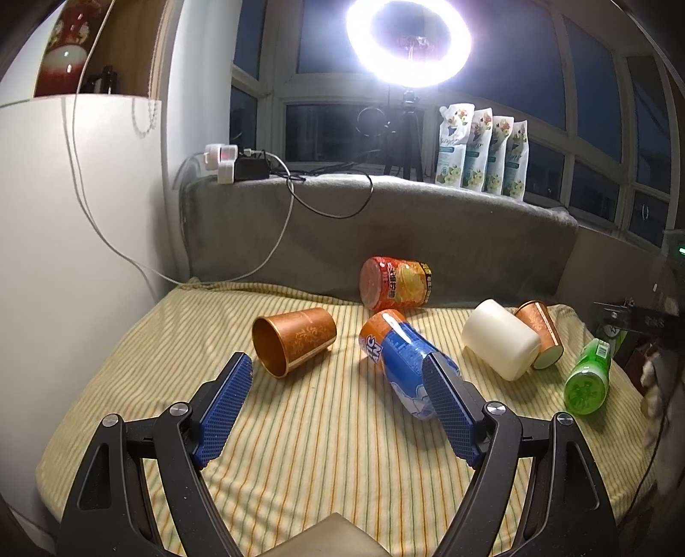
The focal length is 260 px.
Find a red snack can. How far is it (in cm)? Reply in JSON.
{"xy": [394, 284], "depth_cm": 38.0}
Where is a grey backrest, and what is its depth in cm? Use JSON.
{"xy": [385, 232], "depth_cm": 44.1}
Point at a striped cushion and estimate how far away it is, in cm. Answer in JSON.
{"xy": [326, 433], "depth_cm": 22.4}
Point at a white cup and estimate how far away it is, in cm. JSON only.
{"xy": [501, 345], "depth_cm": 26.4}
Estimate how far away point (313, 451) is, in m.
0.203
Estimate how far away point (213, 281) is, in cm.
50.0
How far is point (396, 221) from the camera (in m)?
0.433
